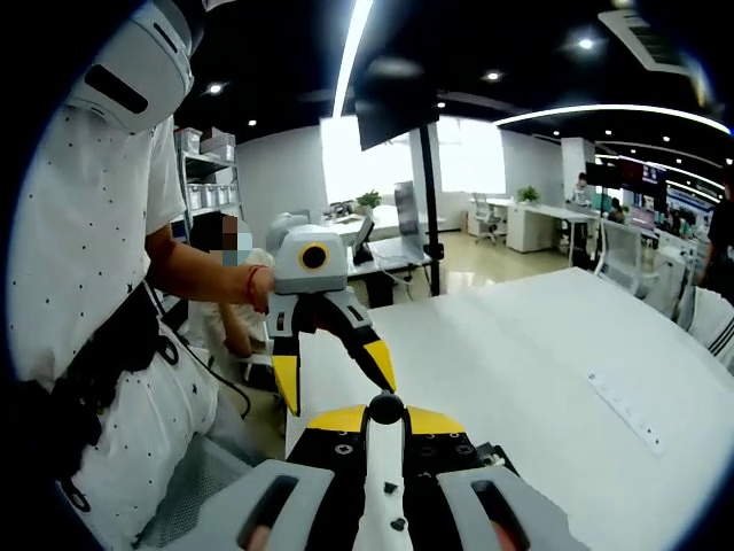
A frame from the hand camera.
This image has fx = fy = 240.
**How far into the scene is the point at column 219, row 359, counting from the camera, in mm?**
About 813 millimeters.

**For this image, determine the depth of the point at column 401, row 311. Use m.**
The camera is 0.694 meters from the point at column 401, row 311.

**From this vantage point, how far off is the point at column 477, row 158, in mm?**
Looks like 4004 millimeters.

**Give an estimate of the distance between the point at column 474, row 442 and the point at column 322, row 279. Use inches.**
Approximately 12.7 inches.

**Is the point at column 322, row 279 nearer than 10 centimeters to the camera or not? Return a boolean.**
False

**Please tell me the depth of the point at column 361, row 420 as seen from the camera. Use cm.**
Somewhere near 9.0 centimeters.

